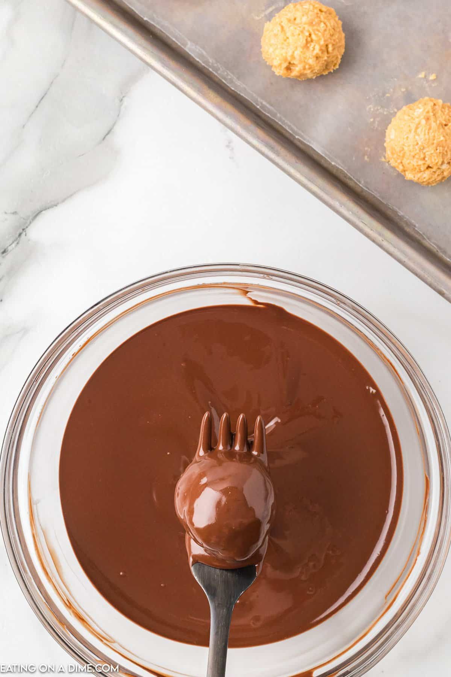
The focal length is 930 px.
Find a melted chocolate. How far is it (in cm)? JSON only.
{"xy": [303, 470], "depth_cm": 36.7}
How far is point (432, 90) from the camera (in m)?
0.40
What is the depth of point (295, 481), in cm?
36.7
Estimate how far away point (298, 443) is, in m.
0.37
